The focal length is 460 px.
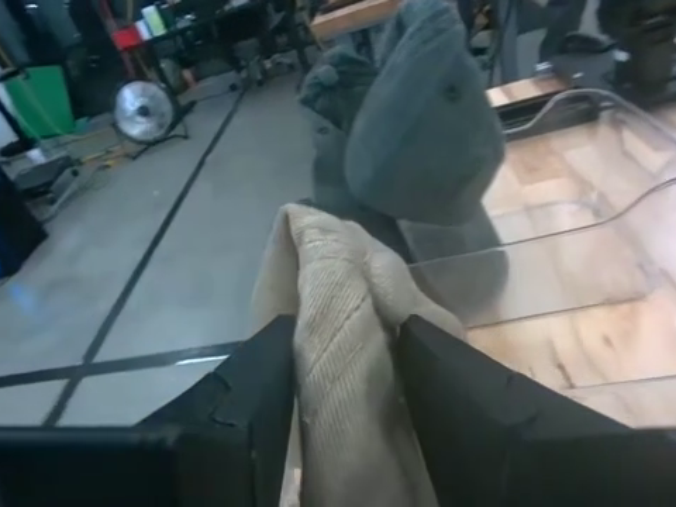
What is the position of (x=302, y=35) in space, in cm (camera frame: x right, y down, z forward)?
(-32.8, -195.3, 408.4)

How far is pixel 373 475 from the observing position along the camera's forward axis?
0.298 feet

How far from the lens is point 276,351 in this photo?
82mm

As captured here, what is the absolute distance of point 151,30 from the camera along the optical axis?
12.840 ft

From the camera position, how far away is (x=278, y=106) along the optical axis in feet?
12.275

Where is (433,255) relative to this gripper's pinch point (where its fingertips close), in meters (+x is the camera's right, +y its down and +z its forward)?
(0.067, -0.019, 0.233)

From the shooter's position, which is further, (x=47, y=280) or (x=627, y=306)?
(x=47, y=280)

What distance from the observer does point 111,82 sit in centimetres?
426.6

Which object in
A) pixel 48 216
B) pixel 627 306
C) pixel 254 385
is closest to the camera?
pixel 254 385

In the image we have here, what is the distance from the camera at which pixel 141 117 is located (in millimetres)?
3863

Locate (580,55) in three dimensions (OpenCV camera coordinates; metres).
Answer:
(0.344, -0.282, 0.669)

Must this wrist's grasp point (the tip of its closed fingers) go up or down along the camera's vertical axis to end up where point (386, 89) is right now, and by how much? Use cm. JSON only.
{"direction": "up", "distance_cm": 11.8}

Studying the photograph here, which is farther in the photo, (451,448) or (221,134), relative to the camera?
(221,134)

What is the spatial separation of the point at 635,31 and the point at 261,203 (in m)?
2.083

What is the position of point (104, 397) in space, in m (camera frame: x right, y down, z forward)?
(-0.850, 0.526, 1.596)

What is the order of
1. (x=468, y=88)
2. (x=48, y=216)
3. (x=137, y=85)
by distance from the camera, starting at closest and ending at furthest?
1. (x=468, y=88)
2. (x=48, y=216)
3. (x=137, y=85)

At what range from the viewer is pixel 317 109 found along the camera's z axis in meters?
0.328

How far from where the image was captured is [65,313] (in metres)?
2.152

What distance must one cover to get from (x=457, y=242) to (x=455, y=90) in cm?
11.9

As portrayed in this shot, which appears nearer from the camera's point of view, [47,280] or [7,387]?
[7,387]

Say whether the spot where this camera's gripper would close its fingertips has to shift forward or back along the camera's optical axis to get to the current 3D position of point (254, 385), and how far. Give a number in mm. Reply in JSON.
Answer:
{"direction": "back", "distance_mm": 41}

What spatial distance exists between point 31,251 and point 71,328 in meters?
1.267

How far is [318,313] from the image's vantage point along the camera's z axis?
0.099 meters

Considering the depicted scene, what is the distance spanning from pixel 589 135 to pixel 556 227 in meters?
0.182

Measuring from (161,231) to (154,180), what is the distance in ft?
2.928

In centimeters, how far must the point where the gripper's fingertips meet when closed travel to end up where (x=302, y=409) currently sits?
2.4
